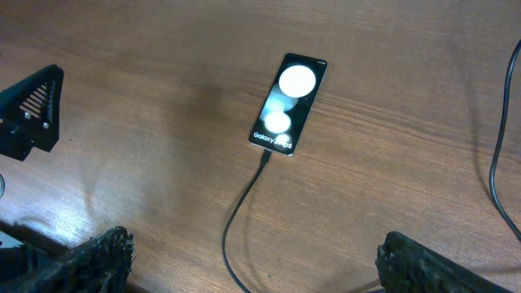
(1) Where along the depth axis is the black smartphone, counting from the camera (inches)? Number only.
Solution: 15.7
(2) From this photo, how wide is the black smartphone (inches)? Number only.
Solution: 2.8
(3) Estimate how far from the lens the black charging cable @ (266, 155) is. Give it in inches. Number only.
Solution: 15.3
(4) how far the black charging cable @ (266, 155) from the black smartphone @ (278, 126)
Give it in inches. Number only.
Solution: 1.9
